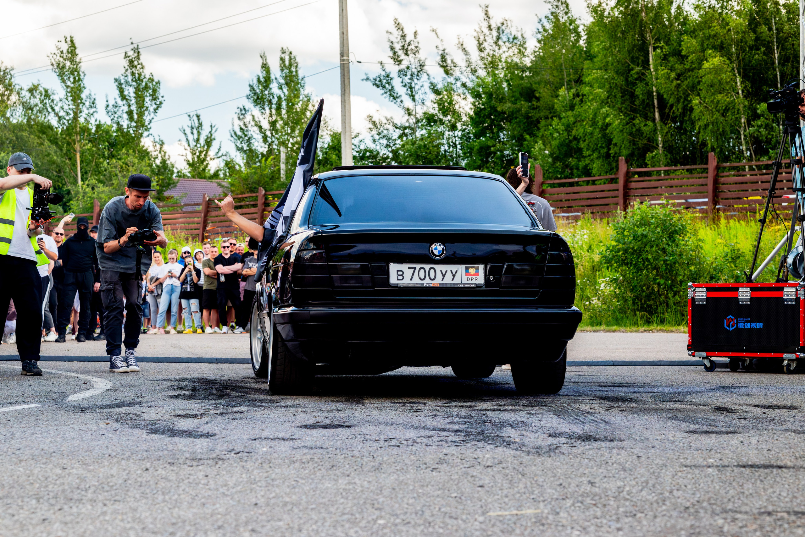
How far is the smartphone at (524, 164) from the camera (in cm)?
1235.0
